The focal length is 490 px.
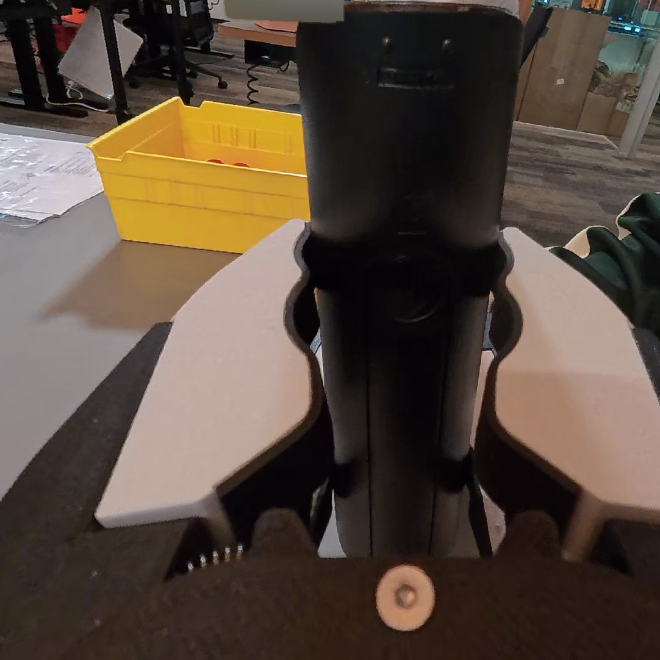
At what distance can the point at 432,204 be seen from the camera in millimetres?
94

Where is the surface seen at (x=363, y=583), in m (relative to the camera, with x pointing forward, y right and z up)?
(0.055, 0.004, -0.026)

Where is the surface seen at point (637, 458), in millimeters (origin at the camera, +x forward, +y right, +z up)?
(64, 43, -17)

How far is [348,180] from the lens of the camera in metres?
0.097

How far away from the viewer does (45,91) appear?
3.331m

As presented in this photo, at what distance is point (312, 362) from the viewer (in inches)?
3.40

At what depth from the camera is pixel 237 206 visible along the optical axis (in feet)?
1.619

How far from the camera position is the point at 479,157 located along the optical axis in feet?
0.292

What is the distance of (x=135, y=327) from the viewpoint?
1.433ft

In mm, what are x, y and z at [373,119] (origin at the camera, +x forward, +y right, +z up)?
(87, 9, 40)

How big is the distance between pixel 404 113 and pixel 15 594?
8.5 cm

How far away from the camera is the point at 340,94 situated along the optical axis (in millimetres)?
87

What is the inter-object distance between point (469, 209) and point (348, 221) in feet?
0.084

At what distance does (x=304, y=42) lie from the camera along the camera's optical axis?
87mm
